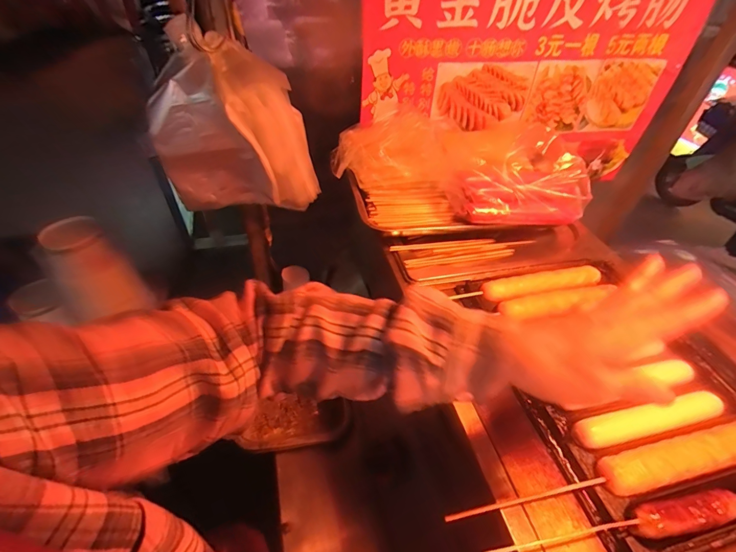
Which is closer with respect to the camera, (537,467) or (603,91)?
(537,467)

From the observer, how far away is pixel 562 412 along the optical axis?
35.7cm

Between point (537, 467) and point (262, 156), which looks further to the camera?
point (262, 156)

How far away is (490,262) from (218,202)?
40.6cm

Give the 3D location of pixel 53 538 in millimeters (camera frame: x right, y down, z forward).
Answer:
(-137, 115, 162)

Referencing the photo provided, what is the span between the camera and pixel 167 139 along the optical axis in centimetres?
47.6

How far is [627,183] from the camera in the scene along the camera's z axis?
2.868 ft

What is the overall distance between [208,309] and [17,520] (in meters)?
0.15

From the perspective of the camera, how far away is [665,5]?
0.61 meters

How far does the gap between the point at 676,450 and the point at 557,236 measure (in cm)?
33.8

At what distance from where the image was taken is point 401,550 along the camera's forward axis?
50.3 cm

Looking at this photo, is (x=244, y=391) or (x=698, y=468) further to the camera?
(x=698, y=468)

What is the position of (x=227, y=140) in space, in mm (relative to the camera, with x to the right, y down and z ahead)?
(-187, -180, 493)

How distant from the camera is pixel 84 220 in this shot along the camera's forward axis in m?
0.64

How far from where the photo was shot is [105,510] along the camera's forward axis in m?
0.18

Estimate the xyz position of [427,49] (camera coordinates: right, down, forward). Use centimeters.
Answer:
(9.6, -36.8, 60.2)

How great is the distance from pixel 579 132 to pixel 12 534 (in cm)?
91.2

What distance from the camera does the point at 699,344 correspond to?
43.6 centimetres

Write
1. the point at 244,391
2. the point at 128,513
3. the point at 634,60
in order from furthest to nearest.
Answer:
1. the point at 634,60
2. the point at 244,391
3. the point at 128,513

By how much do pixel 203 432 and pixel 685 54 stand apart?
92.8cm

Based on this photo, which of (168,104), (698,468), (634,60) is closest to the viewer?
(698,468)

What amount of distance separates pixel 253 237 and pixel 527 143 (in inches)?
22.16

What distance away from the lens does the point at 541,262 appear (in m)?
0.53
